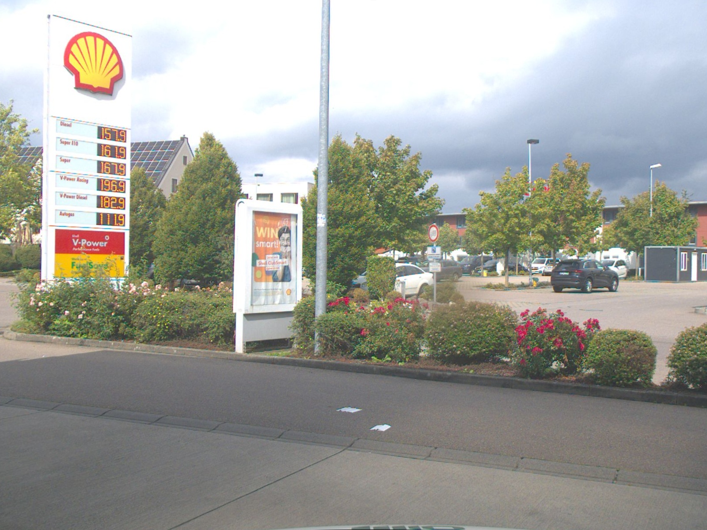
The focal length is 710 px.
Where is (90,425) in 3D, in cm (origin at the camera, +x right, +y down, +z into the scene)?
(-263, 153, 720)

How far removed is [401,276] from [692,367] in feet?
69.7

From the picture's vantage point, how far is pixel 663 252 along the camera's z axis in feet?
162

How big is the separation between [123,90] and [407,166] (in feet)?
52.0

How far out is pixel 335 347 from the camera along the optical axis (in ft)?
38.4

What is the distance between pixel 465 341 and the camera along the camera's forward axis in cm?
1016

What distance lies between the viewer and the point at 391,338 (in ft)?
36.7

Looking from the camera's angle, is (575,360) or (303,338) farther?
(303,338)

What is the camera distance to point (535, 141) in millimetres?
41668

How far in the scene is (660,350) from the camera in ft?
29.1

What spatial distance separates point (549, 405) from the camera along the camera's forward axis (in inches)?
314

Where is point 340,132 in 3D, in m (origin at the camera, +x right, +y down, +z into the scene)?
(-0.50, -4.84, 27.37)

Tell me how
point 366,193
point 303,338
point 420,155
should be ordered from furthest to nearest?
point 420,155
point 366,193
point 303,338

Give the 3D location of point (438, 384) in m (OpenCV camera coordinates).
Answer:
(1.13, 1.52, 9.54)

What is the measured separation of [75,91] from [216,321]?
725 centimetres

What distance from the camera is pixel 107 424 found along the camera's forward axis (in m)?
7.23

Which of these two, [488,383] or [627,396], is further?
[488,383]

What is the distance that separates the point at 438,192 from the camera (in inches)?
1269

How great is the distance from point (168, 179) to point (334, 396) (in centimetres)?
7292

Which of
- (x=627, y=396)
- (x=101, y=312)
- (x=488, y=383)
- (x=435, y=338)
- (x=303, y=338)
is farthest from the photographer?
(x=101, y=312)

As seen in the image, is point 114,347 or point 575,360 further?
point 114,347

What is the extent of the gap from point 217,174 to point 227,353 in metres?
22.1

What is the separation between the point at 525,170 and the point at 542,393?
1302 inches
